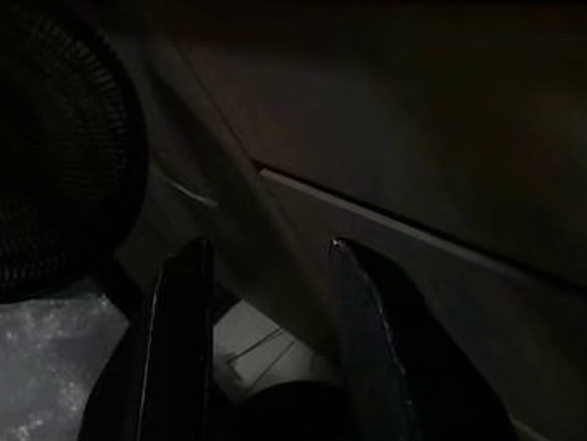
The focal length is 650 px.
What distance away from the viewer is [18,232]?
28.22 inches

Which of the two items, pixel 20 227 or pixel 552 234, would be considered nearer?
pixel 552 234

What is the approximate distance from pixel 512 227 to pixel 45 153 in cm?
51.2

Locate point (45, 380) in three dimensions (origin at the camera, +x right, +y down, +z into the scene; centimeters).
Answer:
(-36.0, 23.3, 92.3)

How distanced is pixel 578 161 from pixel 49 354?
0.86 metres

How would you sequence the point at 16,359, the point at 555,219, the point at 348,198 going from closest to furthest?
the point at 555,219, the point at 348,198, the point at 16,359

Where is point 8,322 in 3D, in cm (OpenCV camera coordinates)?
(-44.6, 16.0, 98.2)

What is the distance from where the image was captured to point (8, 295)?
0.73 metres

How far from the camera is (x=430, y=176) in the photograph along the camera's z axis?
1.193 feet

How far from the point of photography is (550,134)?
26.8 cm

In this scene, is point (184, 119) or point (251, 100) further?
point (184, 119)

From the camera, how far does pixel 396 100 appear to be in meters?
0.33

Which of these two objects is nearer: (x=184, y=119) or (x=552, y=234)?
(x=552, y=234)

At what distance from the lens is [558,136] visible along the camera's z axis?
266 millimetres

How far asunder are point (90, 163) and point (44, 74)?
0.11m

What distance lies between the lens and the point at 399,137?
35.6cm

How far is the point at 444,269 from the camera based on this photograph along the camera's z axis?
435 mm

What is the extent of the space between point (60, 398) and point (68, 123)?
17.61 inches

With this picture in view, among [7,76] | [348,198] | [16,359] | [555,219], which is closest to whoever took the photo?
[555,219]

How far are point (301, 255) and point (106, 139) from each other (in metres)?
0.24

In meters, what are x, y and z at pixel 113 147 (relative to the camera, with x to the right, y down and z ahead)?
(-0.197, -0.080, 0.686)

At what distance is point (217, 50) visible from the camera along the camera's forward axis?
47.3cm

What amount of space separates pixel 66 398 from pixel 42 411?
0.04 meters
